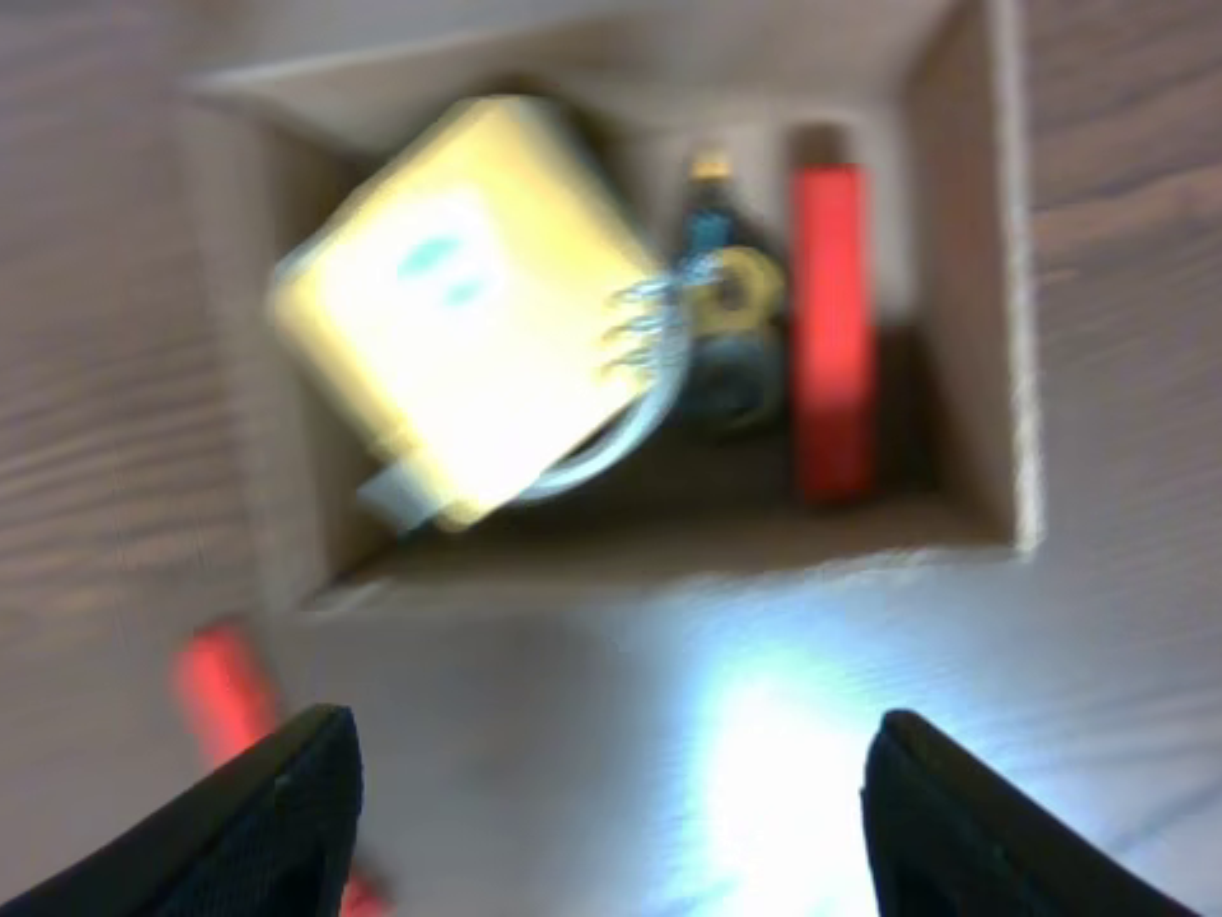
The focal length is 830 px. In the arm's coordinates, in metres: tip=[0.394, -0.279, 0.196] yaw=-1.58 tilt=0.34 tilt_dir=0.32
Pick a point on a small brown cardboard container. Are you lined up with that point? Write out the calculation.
Small brown cardboard container: at (767, 77)
Spot straight below the gripper: (671, 478)
Offset right in the picture ≈ 0.028 m
Offset up in the picture ≈ 0.127 m
Picture right, in the arm's axes = (cos(yaw), sin(yaw)) = (cos(-1.58), sin(-1.58)) = (-0.009, -1.000)
Picture up, in the arm's axes = (-sin(yaw), cos(yaw)) = (1.000, -0.009)
Move = offset right · picture right + offset up · picture up = 0.028 · (-0.009, -1.000) + 0.127 · (1.000, -0.009) = (0.127, -0.029) m
Target = tip + move = (0.394, -0.279) + (0.127, -0.029) = (0.521, -0.308) m
Length of the move = √(0.127² + (-0.029)²) = 0.130 m
Lined up (within 0.02 m)? 0.130 ≥ 0.02, so no
